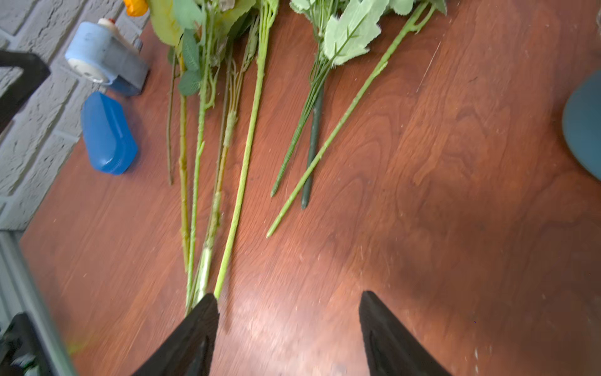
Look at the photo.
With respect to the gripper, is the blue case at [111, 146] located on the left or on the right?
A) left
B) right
A
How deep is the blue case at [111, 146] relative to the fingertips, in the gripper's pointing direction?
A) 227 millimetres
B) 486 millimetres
A
